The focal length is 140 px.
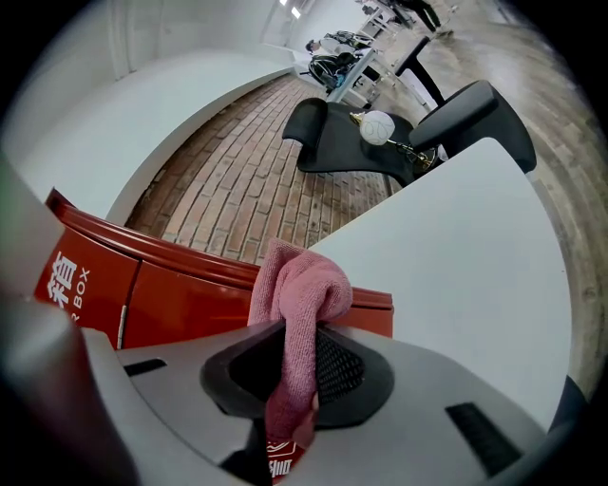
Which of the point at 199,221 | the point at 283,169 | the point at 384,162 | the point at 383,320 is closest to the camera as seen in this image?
the point at 383,320

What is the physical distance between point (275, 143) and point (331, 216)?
524 millimetres

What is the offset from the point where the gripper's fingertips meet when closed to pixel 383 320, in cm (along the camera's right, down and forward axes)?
(11.2, 4.2, 5.3)

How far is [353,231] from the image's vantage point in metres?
0.34

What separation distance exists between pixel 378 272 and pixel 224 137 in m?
0.89

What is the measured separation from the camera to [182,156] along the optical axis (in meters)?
0.47

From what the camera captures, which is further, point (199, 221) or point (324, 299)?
point (199, 221)

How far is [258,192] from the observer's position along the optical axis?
56.8 cm

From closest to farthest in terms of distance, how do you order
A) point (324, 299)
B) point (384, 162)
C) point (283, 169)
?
point (324, 299) < point (384, 162) < point (283, 169)

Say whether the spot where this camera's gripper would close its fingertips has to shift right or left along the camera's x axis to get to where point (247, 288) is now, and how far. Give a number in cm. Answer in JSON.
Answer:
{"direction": "left", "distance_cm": 3.9}

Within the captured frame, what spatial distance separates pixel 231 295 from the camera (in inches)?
4.15

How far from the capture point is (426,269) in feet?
0.54

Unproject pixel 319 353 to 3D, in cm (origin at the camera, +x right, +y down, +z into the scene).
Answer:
(1.2, 7.6, 8.8)

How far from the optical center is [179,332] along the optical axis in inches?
3.11

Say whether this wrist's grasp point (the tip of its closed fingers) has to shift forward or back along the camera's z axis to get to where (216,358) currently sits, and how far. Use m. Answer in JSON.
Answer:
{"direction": "back", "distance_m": 0.059}

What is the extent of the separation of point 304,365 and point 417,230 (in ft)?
0.77

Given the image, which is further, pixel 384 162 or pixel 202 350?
pixel 384 162

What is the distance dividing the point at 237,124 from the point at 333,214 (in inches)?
30.30

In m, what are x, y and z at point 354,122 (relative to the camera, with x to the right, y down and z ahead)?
(0.214, -0.506, 0.459)

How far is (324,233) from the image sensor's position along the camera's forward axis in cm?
63.8

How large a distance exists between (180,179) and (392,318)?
2.508 feet

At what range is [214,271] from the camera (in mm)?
106

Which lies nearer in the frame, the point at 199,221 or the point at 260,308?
the point at 260,308

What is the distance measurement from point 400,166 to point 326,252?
50.8 cm

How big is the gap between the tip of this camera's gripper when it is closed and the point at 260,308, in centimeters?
2.7

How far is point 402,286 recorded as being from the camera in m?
0.19

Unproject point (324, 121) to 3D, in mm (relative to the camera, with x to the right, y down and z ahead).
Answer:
(115, -659, 605)
